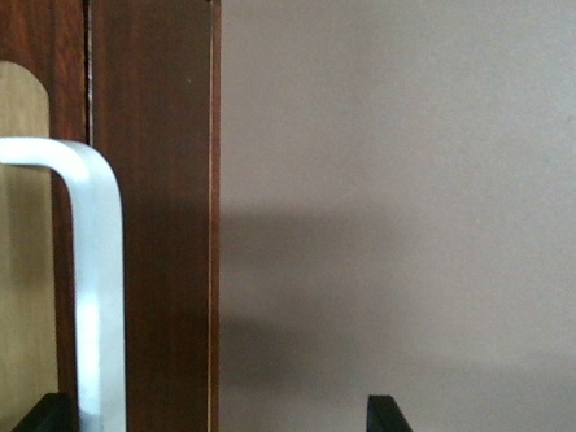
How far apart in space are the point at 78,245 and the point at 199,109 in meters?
0.14

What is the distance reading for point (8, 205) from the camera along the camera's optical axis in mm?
131

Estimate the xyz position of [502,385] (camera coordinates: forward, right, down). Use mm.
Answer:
(247, 103, 82)

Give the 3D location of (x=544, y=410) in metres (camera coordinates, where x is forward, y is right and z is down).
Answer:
(0.242, 0.120, 0.092)

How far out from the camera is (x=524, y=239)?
240 mm

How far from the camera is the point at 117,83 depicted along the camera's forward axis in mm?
184

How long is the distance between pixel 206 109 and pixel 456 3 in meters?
0.13

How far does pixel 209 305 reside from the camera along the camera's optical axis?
10.81 inches

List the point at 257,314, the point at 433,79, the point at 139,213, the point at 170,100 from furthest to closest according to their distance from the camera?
1. the point at 257,314
2. the point at 433,79
3. the point at 170,100
4. the point at 139,213

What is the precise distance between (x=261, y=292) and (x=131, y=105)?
0.427 feet

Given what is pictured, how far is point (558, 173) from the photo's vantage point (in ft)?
0.77

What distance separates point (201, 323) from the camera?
26.5cm

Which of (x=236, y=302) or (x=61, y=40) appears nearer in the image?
(x=61, y=40)

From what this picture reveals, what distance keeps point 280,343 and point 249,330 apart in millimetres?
19

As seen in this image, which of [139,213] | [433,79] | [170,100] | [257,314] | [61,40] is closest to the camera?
[61,40]

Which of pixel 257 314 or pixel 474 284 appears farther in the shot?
pixel 257 314

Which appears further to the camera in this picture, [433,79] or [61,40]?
[433,79]

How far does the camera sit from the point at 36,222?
0.14 metres

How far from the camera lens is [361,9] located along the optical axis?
25.4 centimetres

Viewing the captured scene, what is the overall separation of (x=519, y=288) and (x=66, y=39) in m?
0.22

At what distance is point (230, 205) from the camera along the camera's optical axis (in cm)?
28.2

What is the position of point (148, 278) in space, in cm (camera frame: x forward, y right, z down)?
(21.0, -6.0, 2.7)

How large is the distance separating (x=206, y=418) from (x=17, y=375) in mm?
160
